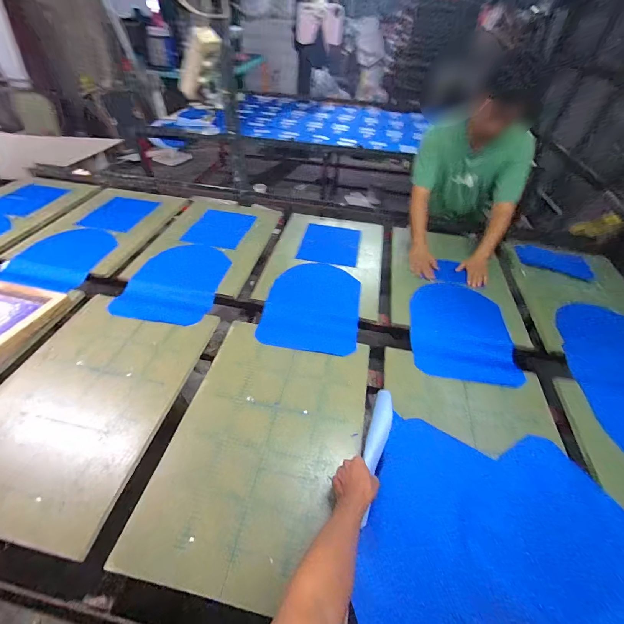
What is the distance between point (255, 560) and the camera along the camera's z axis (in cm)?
57.5

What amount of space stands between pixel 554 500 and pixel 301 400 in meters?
0.65

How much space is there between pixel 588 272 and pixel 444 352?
0.76 m

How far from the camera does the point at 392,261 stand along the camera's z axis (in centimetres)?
128.0

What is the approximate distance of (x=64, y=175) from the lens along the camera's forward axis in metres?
1.64

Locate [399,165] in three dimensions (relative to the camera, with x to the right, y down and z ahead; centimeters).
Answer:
(72.8, -122.4, 254.9)

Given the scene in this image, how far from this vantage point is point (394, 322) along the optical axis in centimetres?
104.8

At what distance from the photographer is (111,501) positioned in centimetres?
64.4

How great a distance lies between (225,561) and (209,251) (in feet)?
3.42

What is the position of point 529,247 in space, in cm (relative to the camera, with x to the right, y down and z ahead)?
(112.2, -33.2, 157.7)

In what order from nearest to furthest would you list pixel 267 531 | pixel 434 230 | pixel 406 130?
pixel 267 531, pixel 434 230, pixel 406 130

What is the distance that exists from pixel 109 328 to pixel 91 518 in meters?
0.52

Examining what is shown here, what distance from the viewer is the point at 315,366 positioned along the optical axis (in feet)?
2.94

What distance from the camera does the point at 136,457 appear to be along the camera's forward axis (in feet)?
2.33

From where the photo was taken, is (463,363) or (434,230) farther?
(434,230)

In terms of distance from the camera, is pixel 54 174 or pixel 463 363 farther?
pixel 54 174

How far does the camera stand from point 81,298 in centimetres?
102.1

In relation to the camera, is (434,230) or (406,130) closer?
(434,230)

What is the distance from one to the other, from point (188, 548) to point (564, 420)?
3.112 ft

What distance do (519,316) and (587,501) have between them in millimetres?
595

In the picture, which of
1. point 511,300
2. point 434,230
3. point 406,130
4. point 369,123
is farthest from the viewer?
point 369,123

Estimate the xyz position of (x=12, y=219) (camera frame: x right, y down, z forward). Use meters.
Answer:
(-1.323, -0.409, 1.348)

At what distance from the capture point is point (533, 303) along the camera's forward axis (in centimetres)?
111.4
